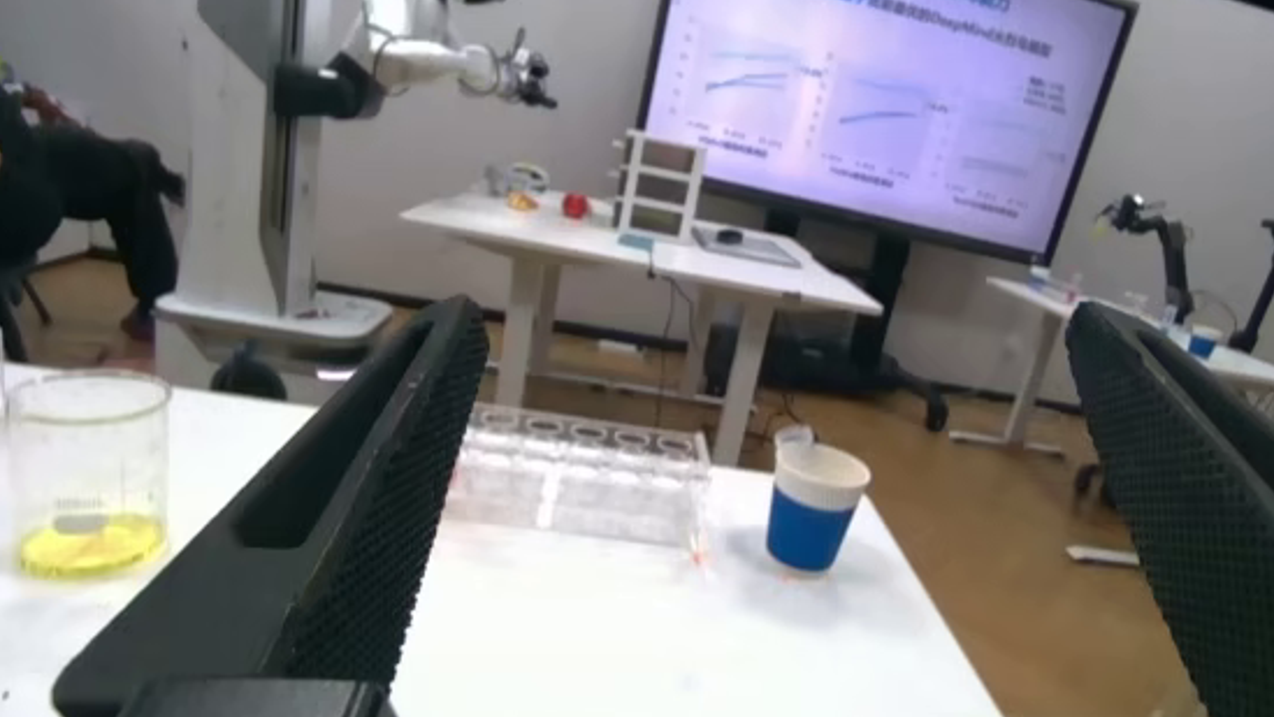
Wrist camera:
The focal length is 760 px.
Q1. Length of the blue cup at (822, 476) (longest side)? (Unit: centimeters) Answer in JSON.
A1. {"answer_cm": 10.7}

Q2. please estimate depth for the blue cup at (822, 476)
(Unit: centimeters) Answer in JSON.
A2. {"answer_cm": 64.3}

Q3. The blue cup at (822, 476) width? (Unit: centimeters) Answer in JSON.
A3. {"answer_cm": 6.5}

